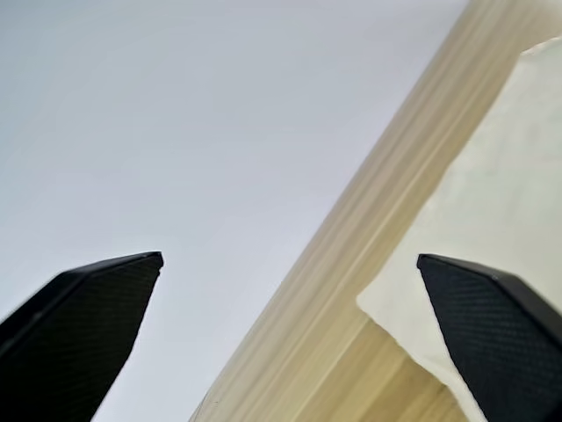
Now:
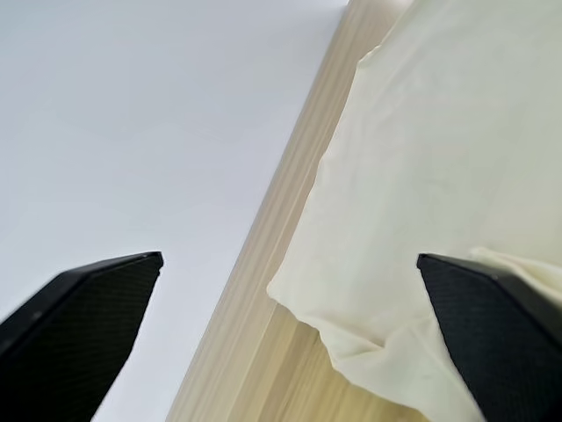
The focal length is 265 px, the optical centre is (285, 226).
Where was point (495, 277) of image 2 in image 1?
on the gripper
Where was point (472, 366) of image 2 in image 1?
on the gripper
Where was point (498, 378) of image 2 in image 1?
on the gripper
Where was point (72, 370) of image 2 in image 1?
on the gripper
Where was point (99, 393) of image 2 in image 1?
on the gripper
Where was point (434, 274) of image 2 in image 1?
on the gripper
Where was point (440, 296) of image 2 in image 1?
on the gripper
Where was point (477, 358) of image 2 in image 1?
on the gripper
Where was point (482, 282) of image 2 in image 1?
on the gripper
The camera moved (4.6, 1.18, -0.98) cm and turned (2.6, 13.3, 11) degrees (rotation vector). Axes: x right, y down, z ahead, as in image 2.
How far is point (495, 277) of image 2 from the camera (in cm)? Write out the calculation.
Same point in image 1: it moves with the camera, so can't triangulate
Depth by eye ≈ 6.3 cm
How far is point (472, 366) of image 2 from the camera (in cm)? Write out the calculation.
Same point in image 1: it moves with the camera, so can't triangulate
Depth by eye ≈ 6.9 cm
